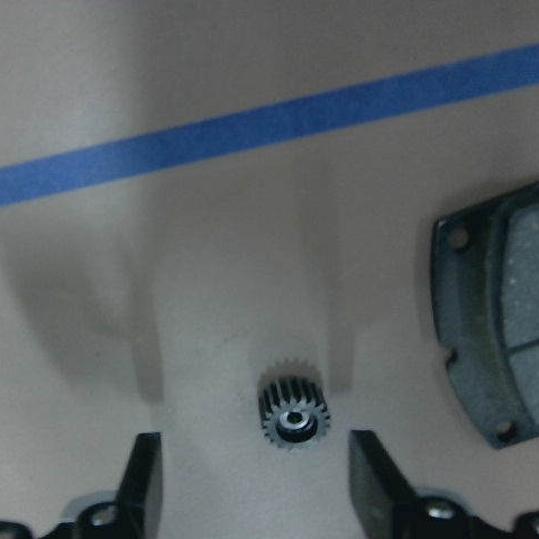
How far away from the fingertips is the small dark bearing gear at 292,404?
2.0 centimeters
